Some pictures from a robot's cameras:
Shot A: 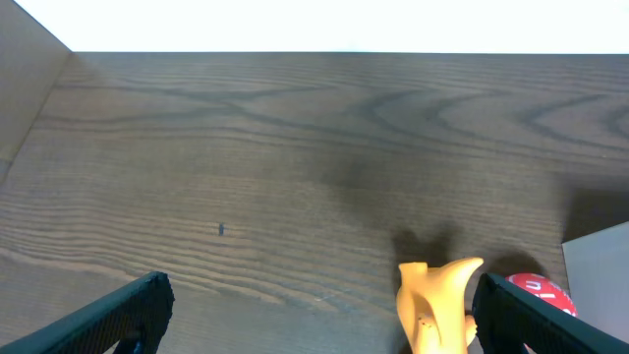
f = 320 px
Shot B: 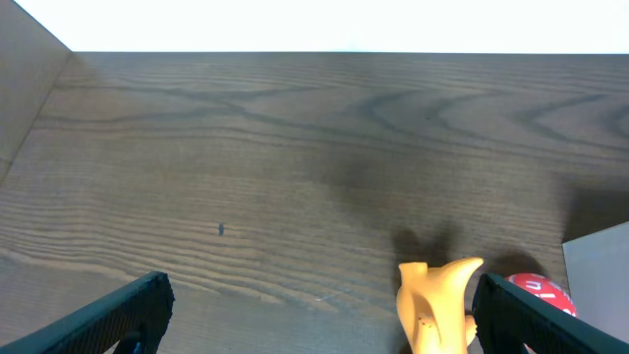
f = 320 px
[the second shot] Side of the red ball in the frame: right.
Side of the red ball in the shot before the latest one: right.
